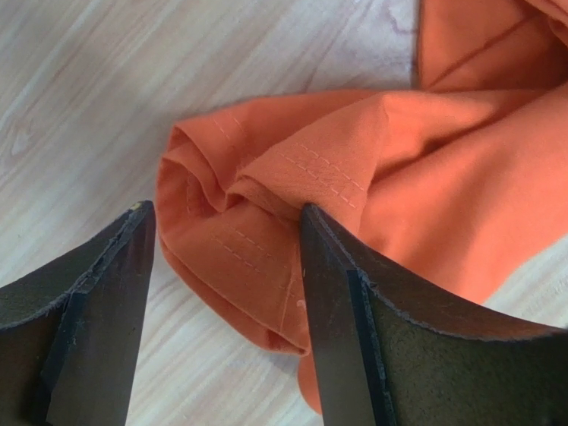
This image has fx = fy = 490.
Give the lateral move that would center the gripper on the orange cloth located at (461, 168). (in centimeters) 7.7 centimetres to the right
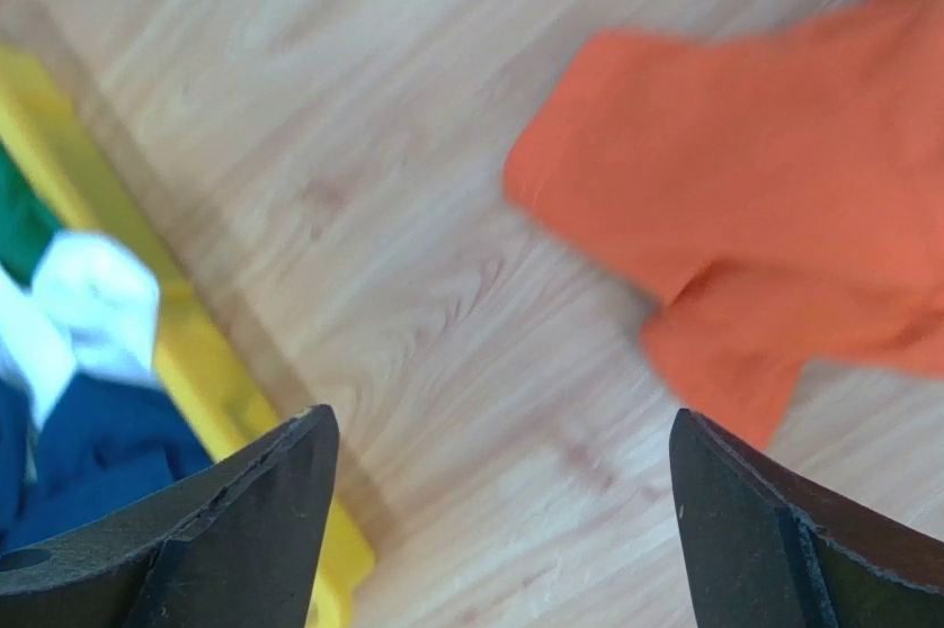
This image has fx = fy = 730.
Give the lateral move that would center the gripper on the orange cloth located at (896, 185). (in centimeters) 14.6 centimetres to the right
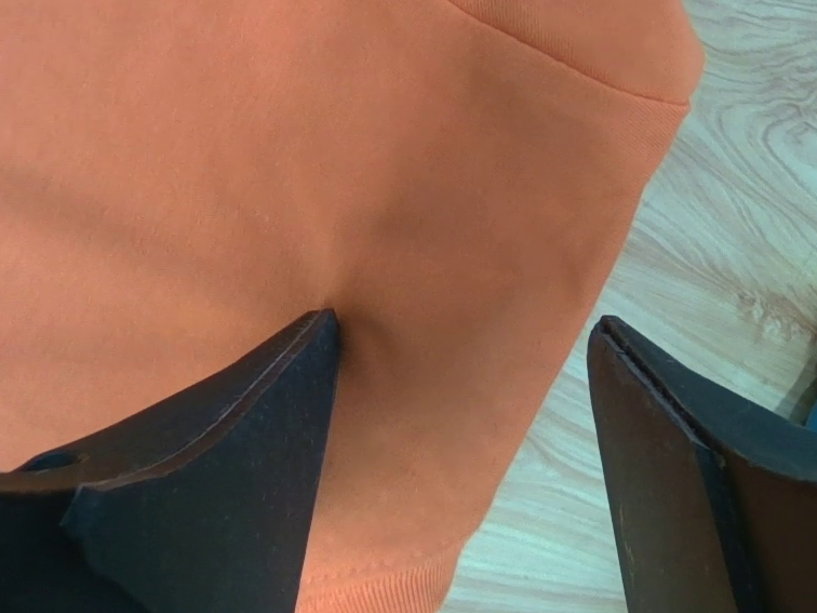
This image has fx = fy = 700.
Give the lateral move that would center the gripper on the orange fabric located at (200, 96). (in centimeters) 5.1 centimetres to the left
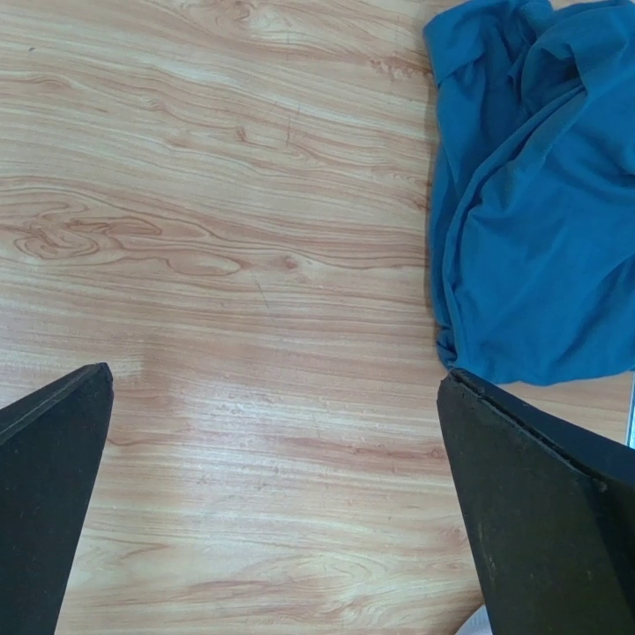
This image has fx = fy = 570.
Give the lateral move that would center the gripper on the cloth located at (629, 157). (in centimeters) 19.8 centimetres to the right
